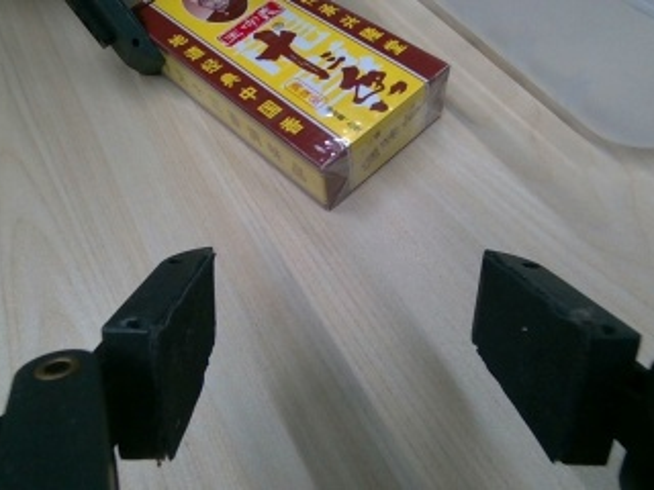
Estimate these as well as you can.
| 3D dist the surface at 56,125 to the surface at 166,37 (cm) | 6.4 |
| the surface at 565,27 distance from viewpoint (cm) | 14.0 |
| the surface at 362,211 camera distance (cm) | 15.1 |
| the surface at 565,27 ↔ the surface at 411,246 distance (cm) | 8.2 |
